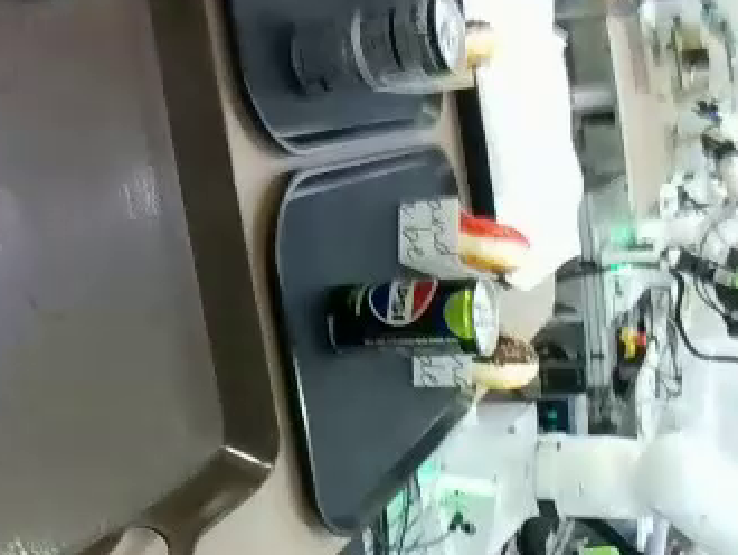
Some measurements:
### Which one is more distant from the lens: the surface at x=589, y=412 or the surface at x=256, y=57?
the surface at x=589, y=412

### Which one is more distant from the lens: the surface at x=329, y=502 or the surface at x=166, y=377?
the surface at x=329, y=502

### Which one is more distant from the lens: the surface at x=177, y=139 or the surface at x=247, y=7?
the surface at x=247, y=7

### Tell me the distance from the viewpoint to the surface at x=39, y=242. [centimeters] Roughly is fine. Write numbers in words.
thirty-four centimetres

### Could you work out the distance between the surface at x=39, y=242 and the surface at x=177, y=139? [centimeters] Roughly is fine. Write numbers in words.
eleven centimetres

